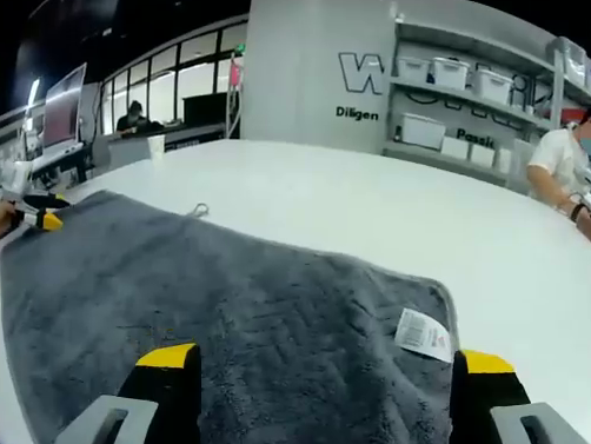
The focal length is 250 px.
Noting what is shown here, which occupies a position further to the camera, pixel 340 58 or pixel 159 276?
pixel 340 58

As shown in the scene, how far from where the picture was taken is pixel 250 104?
270.8 centimetres

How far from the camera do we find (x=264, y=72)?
2522mm

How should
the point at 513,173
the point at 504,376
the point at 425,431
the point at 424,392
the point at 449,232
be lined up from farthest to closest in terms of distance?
1. the point at 513,173
2. the point at 449,232
3. the point at 424,392
4. the point at 425,431
5. the point at 504,376

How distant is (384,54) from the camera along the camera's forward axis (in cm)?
205.5

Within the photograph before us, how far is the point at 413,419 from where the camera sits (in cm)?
9.7

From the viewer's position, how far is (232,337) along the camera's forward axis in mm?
164

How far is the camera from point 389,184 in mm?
563

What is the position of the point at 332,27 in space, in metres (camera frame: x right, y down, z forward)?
(0.343, -2.155, 2.109)

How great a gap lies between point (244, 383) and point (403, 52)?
2781 millimetres

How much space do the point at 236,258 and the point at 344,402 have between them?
18.1 cm

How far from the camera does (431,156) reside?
73.37 inches

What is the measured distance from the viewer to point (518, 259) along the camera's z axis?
0.269 m

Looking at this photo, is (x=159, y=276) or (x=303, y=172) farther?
(x=303, y=172)

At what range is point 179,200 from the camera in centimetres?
42.3

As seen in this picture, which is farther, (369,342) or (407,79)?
(407,79)

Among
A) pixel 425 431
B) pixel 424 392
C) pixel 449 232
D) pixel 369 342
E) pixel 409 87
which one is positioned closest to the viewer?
pixel 425 431

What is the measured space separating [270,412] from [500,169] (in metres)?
2.457

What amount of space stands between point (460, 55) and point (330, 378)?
2.843 metres

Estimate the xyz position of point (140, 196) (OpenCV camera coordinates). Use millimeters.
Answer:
(-326, -59, 450)

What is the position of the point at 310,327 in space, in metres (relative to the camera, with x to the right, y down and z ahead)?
(0.010, 0.079, 0.174)

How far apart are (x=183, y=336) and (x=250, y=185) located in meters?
0.379

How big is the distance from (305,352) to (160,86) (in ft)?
17.782
